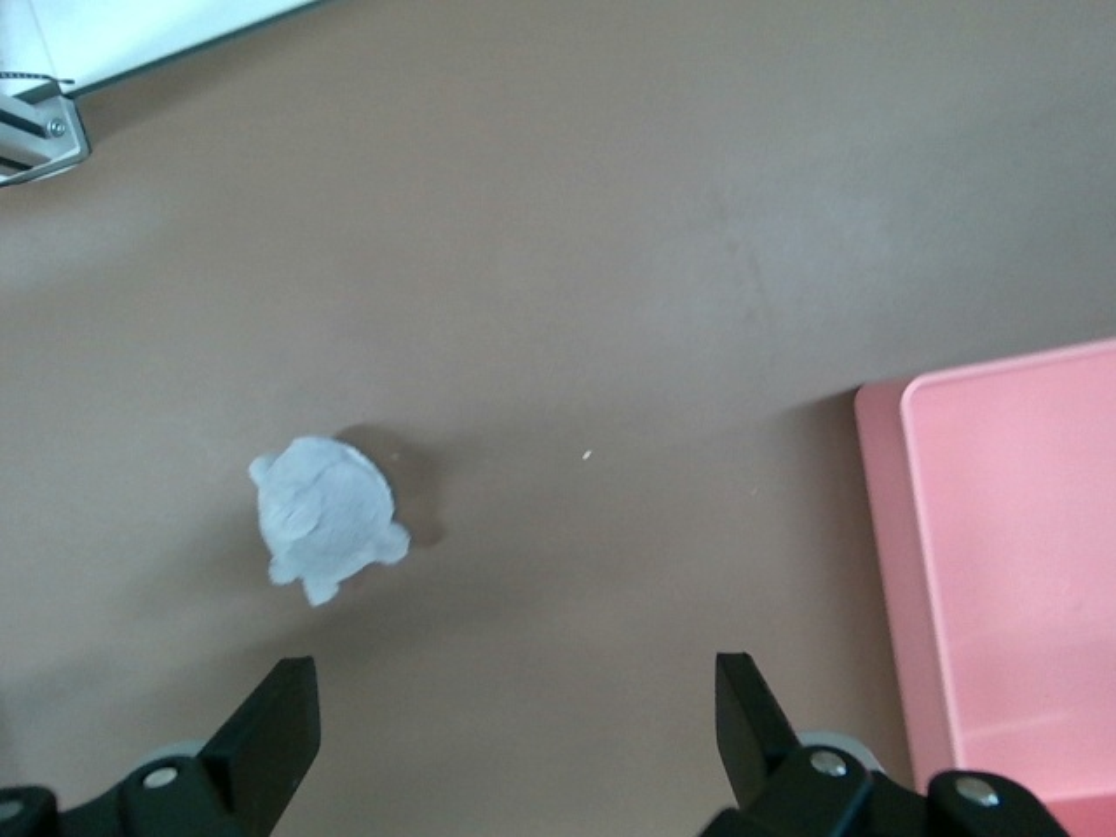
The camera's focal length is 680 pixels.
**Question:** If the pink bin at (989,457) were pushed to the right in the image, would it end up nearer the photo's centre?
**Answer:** no

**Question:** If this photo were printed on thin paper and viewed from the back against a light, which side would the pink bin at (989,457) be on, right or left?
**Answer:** left

